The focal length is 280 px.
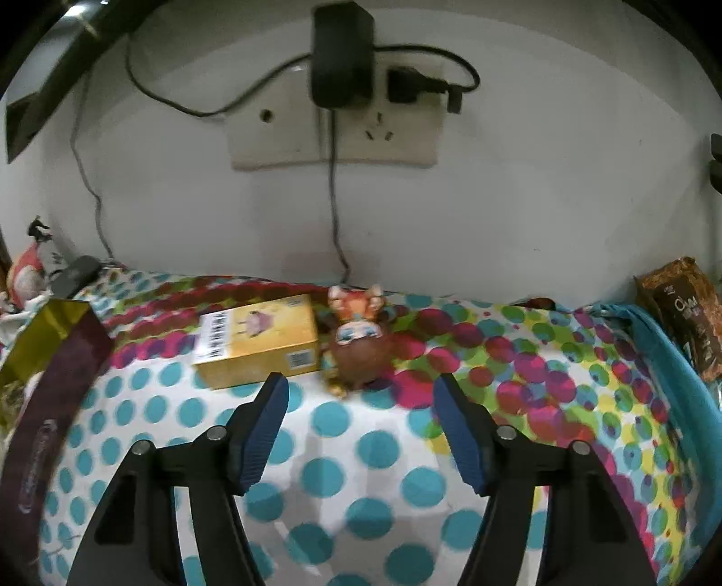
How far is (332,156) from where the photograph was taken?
0.18m

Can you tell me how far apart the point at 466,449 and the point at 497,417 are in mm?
97

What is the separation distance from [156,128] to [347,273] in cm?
25.8

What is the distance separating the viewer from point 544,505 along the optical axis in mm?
100

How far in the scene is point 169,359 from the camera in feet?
0.63

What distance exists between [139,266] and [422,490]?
43.7cm

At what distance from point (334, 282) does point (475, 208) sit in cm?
14.5

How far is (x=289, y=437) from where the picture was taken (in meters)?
0.15

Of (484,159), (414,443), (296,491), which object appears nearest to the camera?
(296,491)

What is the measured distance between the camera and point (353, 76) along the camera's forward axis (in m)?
0.11

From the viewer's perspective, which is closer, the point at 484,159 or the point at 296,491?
the point at 296,491

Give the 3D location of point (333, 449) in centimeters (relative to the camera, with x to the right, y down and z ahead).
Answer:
(-1.5, 8.1, 14.3)

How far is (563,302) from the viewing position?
227 millimetres

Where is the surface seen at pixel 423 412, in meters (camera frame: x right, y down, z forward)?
(0.039, 0.065, 0.159)

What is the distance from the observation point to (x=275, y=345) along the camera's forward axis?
167 millimetres

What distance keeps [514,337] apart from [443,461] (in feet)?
0.40

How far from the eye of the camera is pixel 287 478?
128mm

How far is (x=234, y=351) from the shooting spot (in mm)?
162

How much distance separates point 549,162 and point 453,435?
0.663 feet

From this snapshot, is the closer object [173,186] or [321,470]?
[321,470]

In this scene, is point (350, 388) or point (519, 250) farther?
point (519, 250)

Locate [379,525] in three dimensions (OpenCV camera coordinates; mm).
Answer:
(10, 110, 108)

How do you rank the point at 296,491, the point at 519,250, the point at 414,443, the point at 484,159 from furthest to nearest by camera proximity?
1. the point at 519,250
2. the point at 484,159
3. the point at 414,443
4. the point at 296,491
